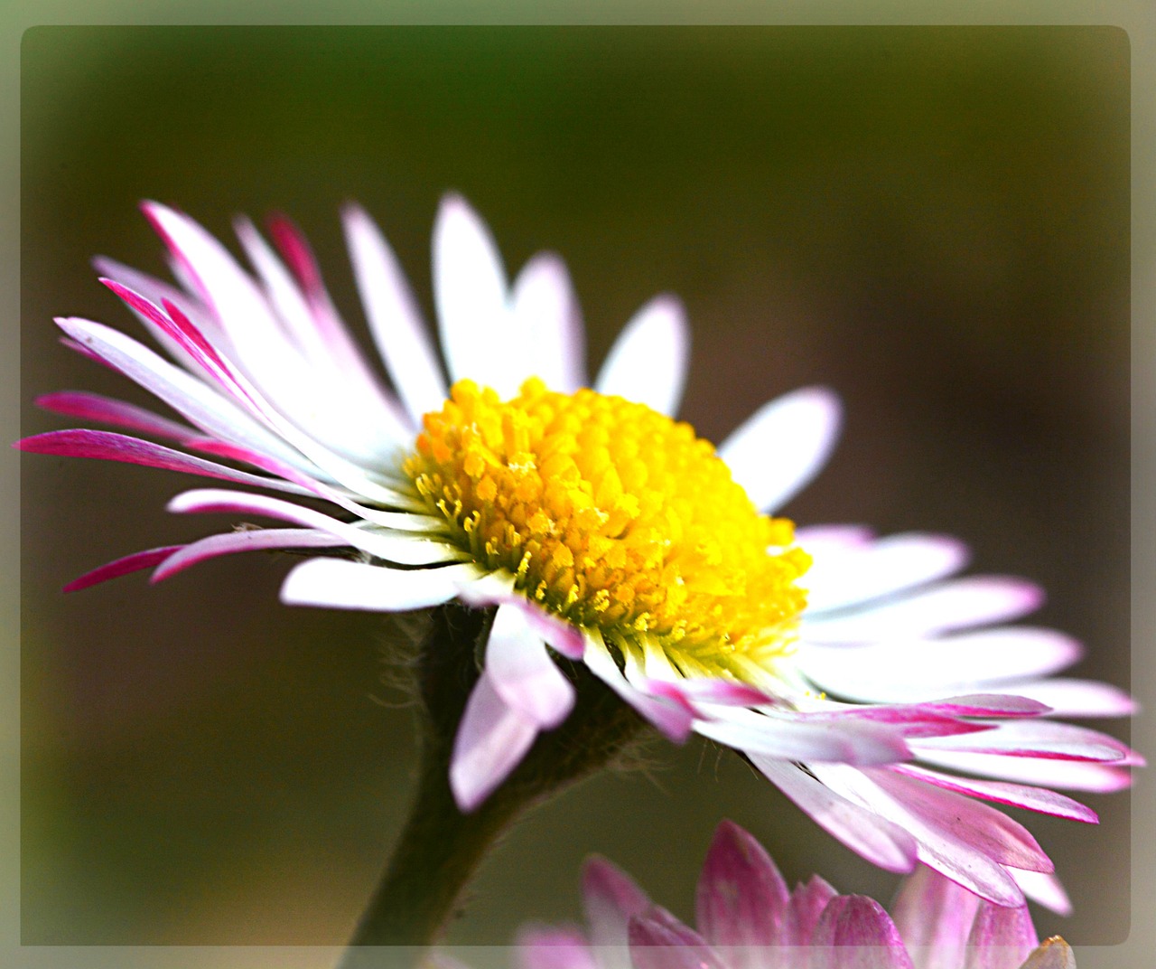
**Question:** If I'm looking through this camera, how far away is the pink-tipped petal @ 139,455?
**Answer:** 3.0 centimetres.

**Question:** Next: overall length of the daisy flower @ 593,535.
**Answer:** 2.4 centimetres.

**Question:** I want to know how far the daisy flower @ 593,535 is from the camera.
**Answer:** 3.4 centimetres.

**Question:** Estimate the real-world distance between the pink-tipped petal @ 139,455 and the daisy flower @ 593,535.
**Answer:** 0.9 centimetres.

